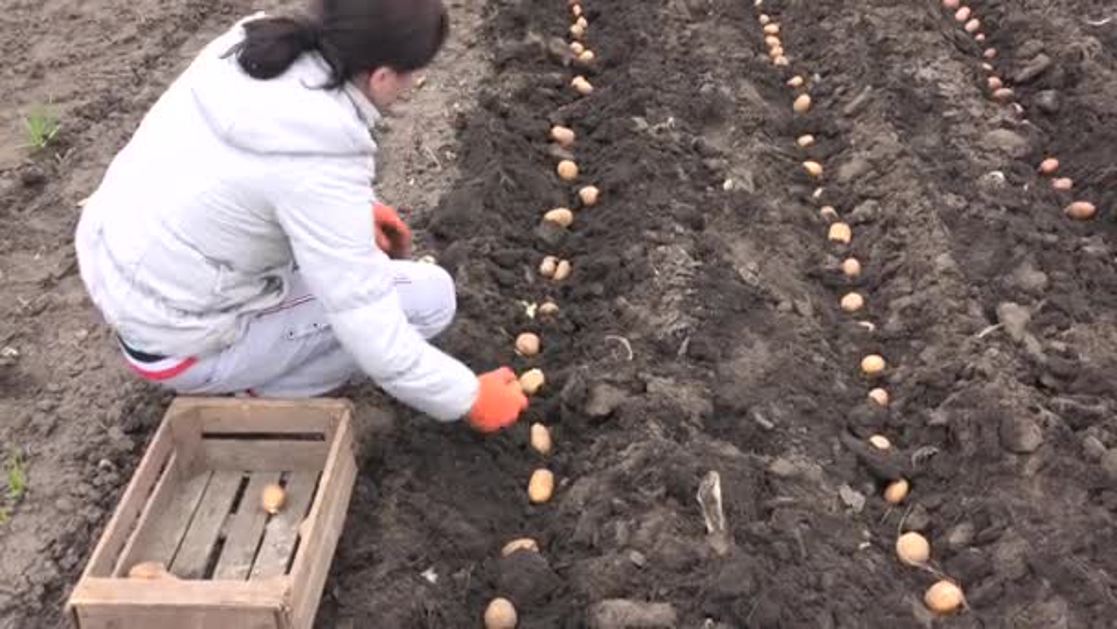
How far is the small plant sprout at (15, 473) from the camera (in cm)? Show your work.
Opposite edges: (17, 452), (15, 500)
Real size ≈ 14.2 cm
Size in the image = √((17 - 15)² + (500 - 452)²) = 48 px
Focal length ≈ 1060 px
Distance from the camera = focal length × real size / size in the image = 1060 × 14.2 / 48 = 313.6 cm
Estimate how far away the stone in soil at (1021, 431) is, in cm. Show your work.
Opposite edges: (999, 433), (1043, 433)
Real size ≈ 13.0 cm
Size in the image = 1043 - 999 = 44 px
Distance from the camera = focal length × real size / size in the image = 1060 × 13.0 / 44 = 313.2 cm
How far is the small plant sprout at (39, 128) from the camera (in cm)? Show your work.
Opposite edges: (41, 106), (41, 149)
Real size ≈ 18.6 cm
Size in the image = 149 - 106 = 43 px
Distance from the camera = focal length × real size / size in the image = 1060 × 18.6 / 43 = 458.5 cm
